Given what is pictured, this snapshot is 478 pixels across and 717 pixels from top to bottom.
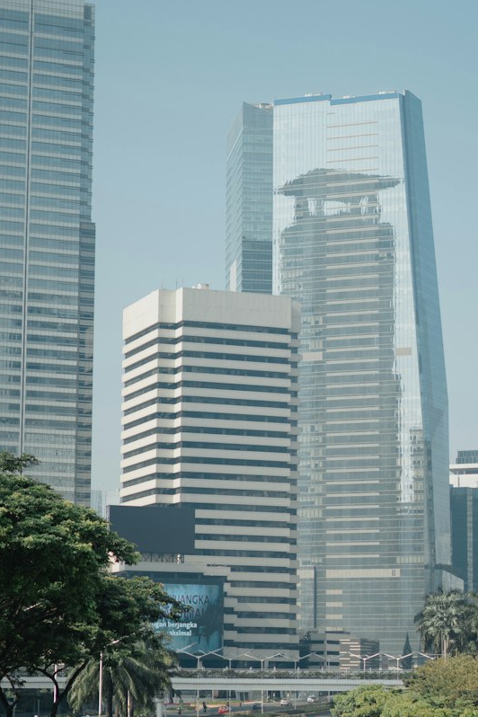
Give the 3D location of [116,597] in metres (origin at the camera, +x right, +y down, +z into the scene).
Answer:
(-5.85, 11.44, 67.59)

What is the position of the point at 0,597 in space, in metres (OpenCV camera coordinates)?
(-8.45, 8.45, 50.19)

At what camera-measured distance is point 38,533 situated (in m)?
45.4

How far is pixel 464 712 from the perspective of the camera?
44.0 meters

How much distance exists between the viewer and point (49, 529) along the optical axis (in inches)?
1809

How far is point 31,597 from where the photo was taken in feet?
168

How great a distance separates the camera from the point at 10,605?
52372mm

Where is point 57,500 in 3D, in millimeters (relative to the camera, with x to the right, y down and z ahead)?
(-6421, 5066, 50450)

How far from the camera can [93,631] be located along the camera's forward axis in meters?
64.9

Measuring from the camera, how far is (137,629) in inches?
2684

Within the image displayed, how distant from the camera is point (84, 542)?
48.4 meters

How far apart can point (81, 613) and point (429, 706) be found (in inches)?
773

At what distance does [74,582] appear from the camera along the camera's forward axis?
160 feet
